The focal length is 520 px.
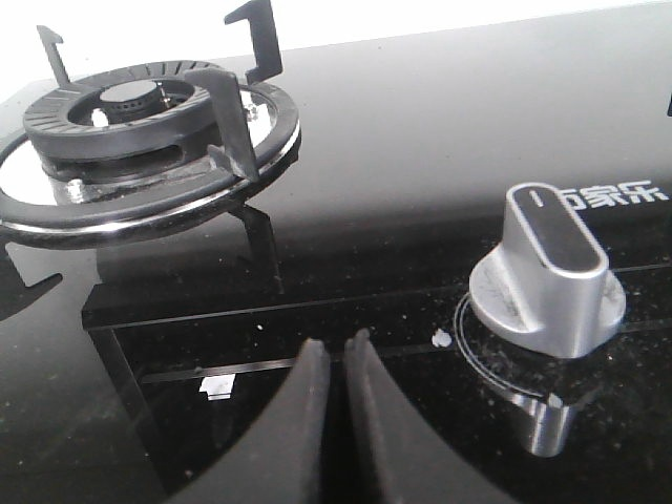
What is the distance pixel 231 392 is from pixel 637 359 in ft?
0.40

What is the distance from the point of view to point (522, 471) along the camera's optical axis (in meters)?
0.13

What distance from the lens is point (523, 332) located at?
0.15 meters

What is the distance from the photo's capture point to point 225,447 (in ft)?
0.48

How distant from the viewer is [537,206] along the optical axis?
0.15 metres

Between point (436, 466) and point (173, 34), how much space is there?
1.873 ft

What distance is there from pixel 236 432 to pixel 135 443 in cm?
3.0

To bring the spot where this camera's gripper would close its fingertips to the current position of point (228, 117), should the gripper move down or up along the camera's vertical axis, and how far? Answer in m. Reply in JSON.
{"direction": "up", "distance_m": 0.084}

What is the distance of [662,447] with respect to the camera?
0.13 m

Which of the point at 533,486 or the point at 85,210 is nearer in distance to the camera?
the point at 533,486

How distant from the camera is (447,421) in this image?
14.3cm

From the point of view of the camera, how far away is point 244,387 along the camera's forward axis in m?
0.16

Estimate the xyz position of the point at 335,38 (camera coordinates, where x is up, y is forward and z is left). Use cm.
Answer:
(20.7, 55.8, 0.1)

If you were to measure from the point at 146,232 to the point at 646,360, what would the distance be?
0.20m

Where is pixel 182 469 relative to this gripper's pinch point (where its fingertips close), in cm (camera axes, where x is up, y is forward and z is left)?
(-3.2, 2.5, 4.1)

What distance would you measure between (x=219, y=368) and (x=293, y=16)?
46.3 cm

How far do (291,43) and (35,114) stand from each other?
29.8 cm

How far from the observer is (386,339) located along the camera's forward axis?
172mm

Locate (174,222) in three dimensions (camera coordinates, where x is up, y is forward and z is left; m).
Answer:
(0.004, 0.248, 0.077)

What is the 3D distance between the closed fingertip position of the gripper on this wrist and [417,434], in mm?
40

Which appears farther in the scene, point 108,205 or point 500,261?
point 108,205

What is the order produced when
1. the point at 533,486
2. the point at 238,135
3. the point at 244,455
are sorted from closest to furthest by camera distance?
the point at 244,455
the point at 533,486
the point at 238,135

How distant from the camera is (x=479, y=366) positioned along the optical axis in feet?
0.52

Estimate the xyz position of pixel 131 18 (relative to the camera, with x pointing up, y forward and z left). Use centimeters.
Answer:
(22.1, 54.3, 21.3)

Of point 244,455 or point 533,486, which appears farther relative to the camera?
point 533,486

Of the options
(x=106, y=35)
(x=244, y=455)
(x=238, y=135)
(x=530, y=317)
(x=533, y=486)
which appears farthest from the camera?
(x=106, y=35)

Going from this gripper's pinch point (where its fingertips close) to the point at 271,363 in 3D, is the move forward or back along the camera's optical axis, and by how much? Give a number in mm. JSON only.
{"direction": "forward", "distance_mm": 54}
